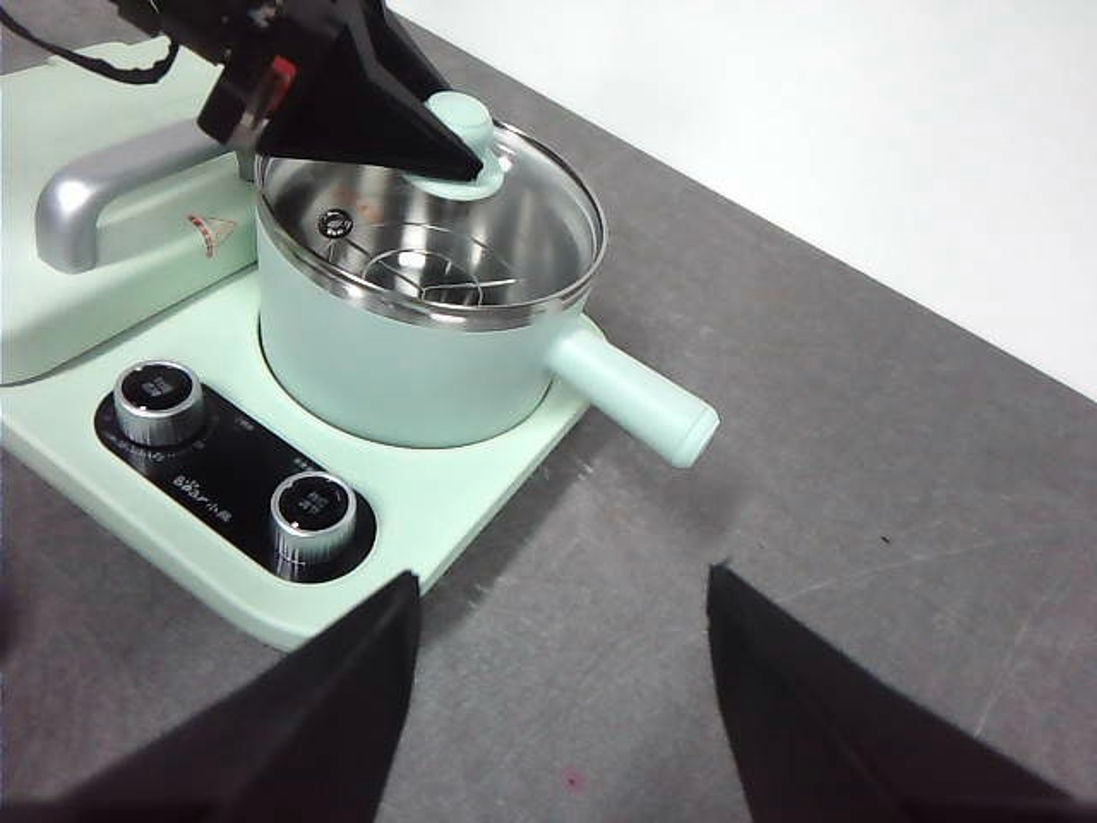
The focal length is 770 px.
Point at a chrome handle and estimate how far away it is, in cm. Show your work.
Position in the image: (81, 189)
Edge pixels: (38, 251), (190, 120)
Apparent size = sqrt((190 - 38)**2 + (251 - 120)**2) = 201 px
Real size ~ 9.1 cm
Distance = focal length * real size / apparent size = 770 * 9.1 / 201 = 34.9 cm
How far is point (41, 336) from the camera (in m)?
0.33
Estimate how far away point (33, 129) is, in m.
0.39
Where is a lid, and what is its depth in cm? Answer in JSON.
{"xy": [489, 261], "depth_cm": 42.1}
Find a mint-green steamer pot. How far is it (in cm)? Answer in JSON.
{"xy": [420, 312], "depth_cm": 30.4}
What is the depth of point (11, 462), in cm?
36.6
